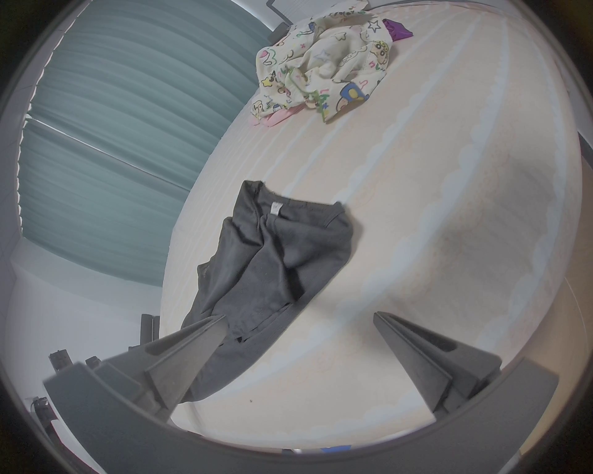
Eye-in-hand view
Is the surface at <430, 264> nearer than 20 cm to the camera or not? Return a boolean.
True

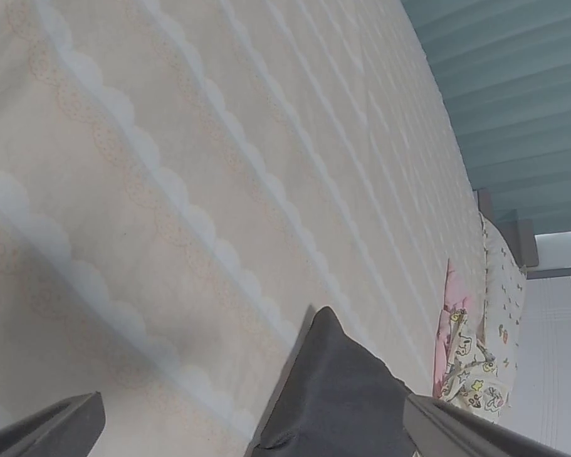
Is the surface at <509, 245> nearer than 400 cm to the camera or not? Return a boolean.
True

